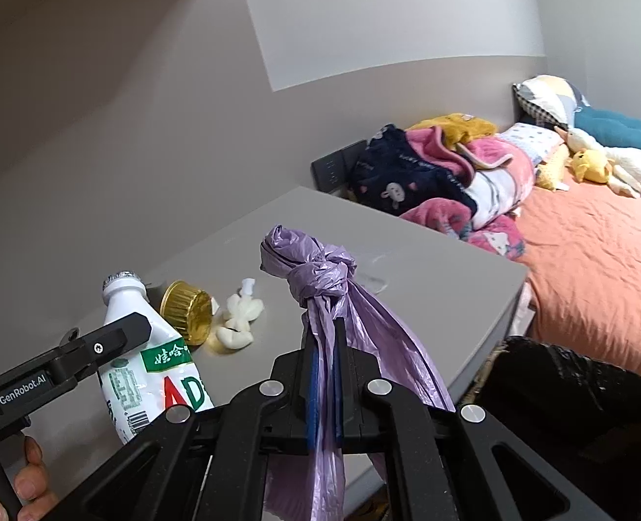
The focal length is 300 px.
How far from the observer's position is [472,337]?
0.856 ft

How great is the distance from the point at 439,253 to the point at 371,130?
47.5 centimetres

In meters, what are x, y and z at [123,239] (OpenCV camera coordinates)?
(-0.355, -0.035, 0.457)

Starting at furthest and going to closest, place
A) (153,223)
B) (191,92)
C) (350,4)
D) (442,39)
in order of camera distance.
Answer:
(442,39) → (350,4) → (153,223) → (191,92)

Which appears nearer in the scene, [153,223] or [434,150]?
[153,223]

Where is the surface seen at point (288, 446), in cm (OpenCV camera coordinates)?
(-0.8, 4.7, 6.6)

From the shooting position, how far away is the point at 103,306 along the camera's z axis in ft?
1.523

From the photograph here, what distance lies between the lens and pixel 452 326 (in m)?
0.278

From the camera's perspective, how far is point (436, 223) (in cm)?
47.9

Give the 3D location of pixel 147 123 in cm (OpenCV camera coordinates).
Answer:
(-29.3, -22.9, 40.9)

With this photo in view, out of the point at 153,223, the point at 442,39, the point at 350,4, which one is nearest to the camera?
the point at 153,223

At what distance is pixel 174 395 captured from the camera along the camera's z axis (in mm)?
144

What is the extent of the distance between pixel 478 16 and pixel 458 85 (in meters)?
0.445

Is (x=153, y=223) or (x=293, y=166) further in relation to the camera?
(x=293, y=166)

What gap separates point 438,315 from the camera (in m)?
0.294

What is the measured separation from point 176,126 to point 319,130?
1.022 ft

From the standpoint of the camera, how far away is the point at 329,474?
0.082 meters

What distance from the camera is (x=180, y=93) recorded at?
0.421m

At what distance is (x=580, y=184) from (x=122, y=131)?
147.4cm

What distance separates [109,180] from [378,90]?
650 millimetres

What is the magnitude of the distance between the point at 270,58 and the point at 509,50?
4.727 ft

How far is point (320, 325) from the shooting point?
11.9cm

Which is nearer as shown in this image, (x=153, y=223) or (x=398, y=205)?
(x=153, y=223)
